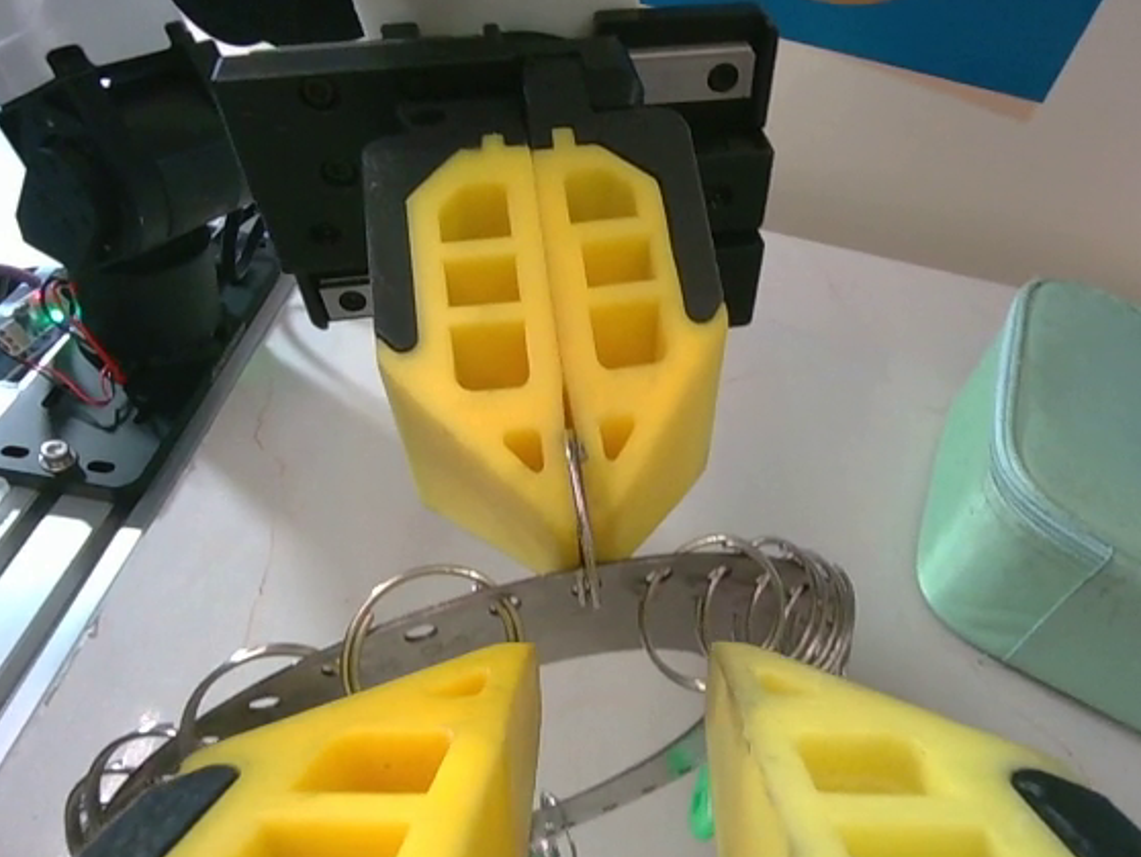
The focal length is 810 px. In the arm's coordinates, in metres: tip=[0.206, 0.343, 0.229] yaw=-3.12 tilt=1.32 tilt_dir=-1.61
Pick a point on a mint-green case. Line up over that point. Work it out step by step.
Mint-green case: at (1097, 540)
Where the gripper would land: below the image
Offset right in the image ≈ 0.227 m
Offset up in the image ≈ 0.158 m
Image right, in the arm's axes = (cos(yaw), sin(yaw)) = (cos(-3.12), sin(-3.12)) = (-1.000, -0.022)
Image up, in the arm's axes = (-sin(yaw), cos(yaw)) = (0.022, -1.000)
Move = offset right × image right + offset up × image up = 0.227 × (-1.000, -0.022) + 0.158 × (0.022, -1.000) = (-0.224, -0.163) m
Goal = tip + move = (0.206, 0.343) + (-0.224, -0.163) = (-0.018, 0.180) m
Length of the move = √((-0.224)² + (-0.163)²) = 0.277 m
Already lined up (within 0.02 m)? 0.277 ≥ 0.02, so no
